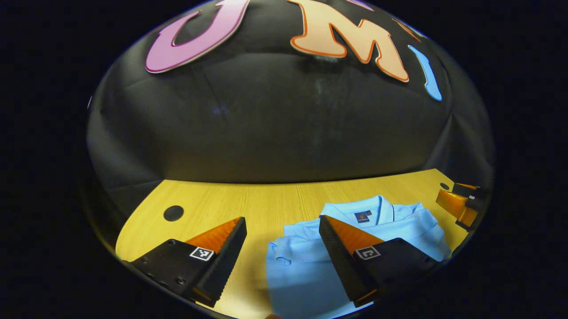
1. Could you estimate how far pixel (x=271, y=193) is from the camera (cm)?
29.0 cm.
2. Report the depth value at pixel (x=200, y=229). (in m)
0.182 m.
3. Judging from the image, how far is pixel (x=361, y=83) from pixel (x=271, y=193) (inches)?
12.6 in.
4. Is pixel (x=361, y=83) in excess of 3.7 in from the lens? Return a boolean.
True
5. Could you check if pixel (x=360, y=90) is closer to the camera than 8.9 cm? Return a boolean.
False
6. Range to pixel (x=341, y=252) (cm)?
7.5 cm.
